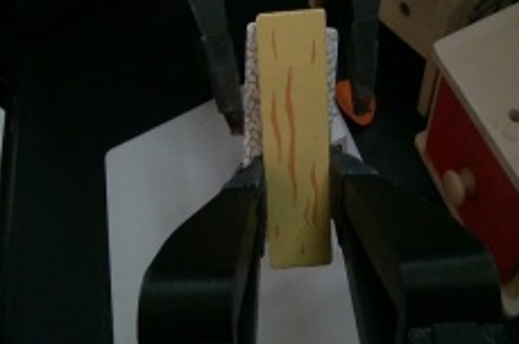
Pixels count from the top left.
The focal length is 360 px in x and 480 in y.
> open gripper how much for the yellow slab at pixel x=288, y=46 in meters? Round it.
0.02m
